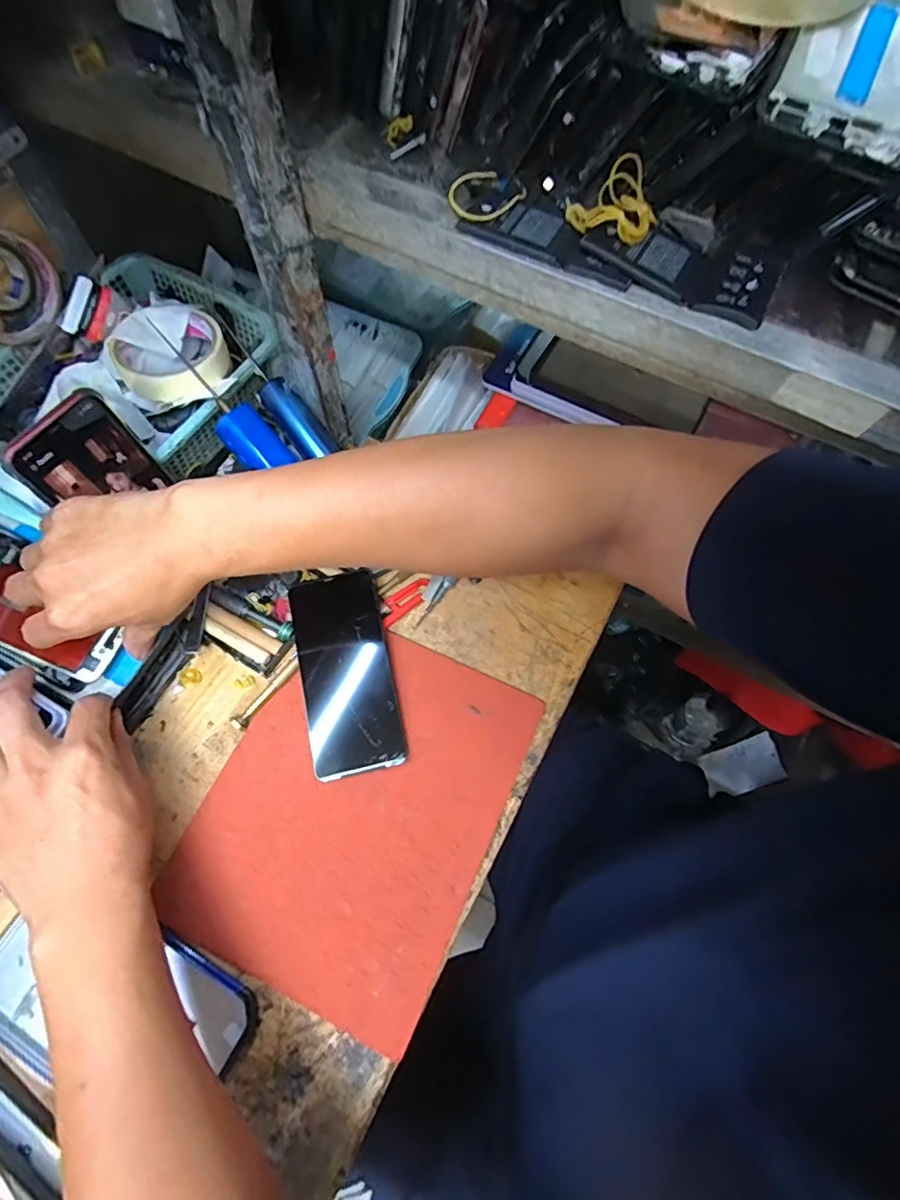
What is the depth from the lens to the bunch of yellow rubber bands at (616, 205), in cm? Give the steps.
Edge pixels: (566, 223), (640, 157)
Physical span across the view ≈ 5.3 cm
Span in the image = √((640 − 566)² + (223 − 157)²) = 99 px
Focal length ≈ 550 px
Distance from the camera = focal length × physical span ÷ span in the image = 550 × 5.3 ÷ 99 = 29.4 cm
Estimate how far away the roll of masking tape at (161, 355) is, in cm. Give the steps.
Edge pixels: (105, 354), (230, 354)
Physical span across the view ≈ 10.6 cm
Span in the image = 230 − 105 = 125 px
Distance from the camera = focal length × physical span ÷ span in the image = 550 × 10.6 ÷ 125 = 46.6 cm
